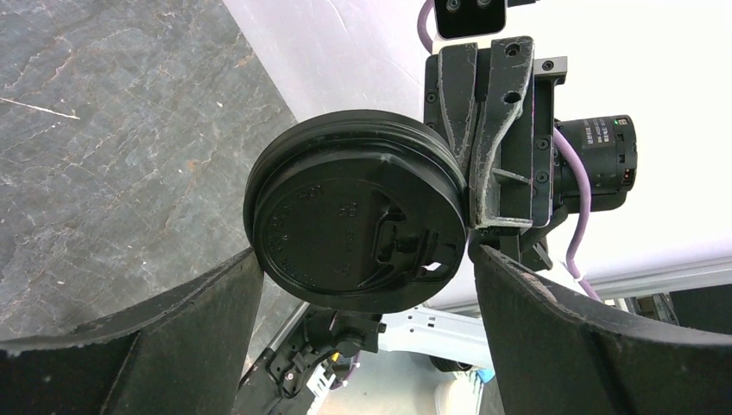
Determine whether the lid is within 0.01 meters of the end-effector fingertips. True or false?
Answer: False.
